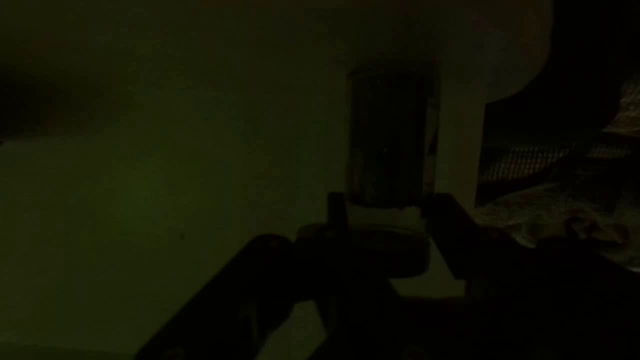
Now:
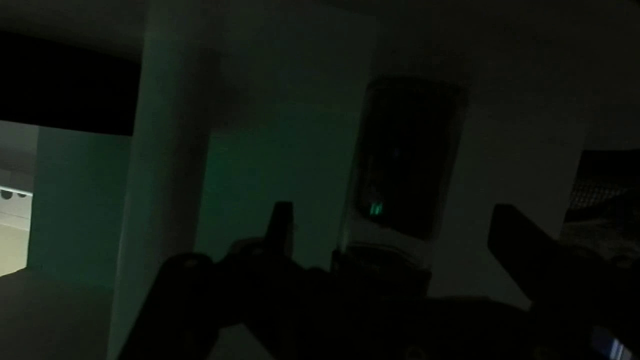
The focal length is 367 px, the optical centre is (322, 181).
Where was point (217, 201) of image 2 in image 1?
[85, 217]
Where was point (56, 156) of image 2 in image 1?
out of view
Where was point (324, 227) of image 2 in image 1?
[214, 230]
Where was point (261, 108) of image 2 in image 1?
[119, 100]
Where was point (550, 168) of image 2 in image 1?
[455, 129]
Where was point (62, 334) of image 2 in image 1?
out of view
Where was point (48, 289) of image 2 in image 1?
out of view
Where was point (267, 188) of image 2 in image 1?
[141, 193]
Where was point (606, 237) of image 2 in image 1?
[556, 200]
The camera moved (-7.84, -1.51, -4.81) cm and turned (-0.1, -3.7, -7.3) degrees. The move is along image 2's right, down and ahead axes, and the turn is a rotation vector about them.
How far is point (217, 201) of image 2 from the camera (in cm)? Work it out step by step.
Match in image 1: (85, 217)
Lens distortion: small
Corrected for the turn = (85, 217) rotated by (0.1, 3.7, 7.3) degrees = (115, 187)
Parallax in x = 115 − 217 = -102 px
Pixels from centre = 115 − 322 = -207 px
Depth = (focal length × move right − pixels from centre × move ahead) / parallax = (367 × (-7.84) − (-207) × (-4.81)) / (-102) = (-2877.28 − 995.67) / (-102) = -3872.95 / (-102) = 38.0 cm
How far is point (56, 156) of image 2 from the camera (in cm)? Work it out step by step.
Match in image 1: out of view, so can't triangulate
Estimated depth ≈ 40.2 cm
